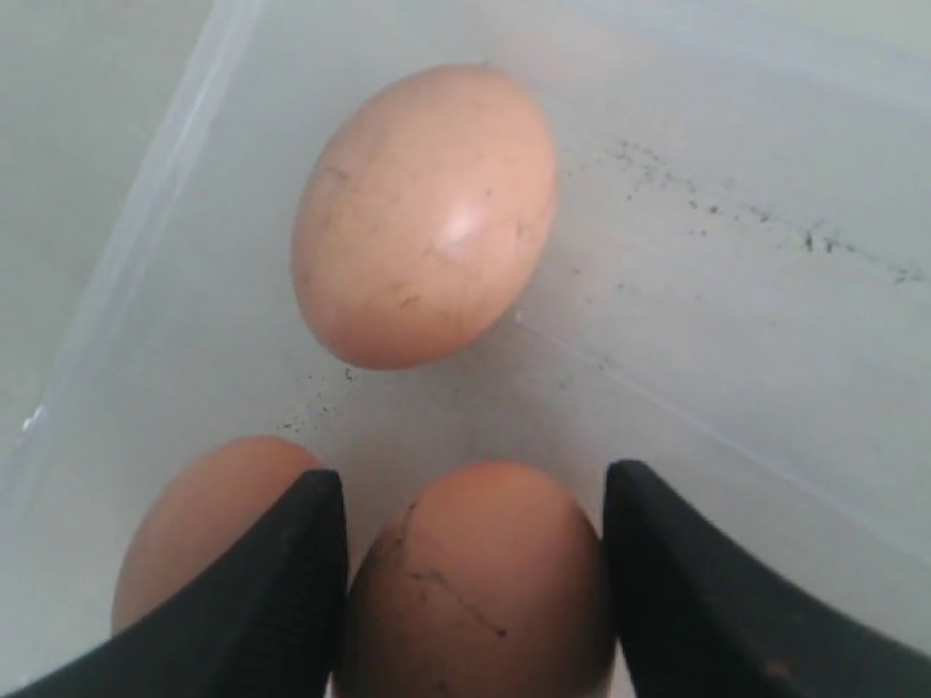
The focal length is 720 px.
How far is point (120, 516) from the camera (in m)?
0.20
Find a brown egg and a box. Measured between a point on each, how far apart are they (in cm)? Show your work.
Brown egg: at (428, 204), depth ≈ 11.3 cm
Box: at (719, 326), depth ≈ 13.2 cm
Gap in the image plane ≈ 5.6 cm
Depth gap = 13.2 - 11.3 = 1.9 cm
Straight-line distance = √(gap in the image plane² + depth gap²) = √(5.6² + 1.9²) = 5.9 cm
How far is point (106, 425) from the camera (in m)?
0.20
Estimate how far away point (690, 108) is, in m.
0.14
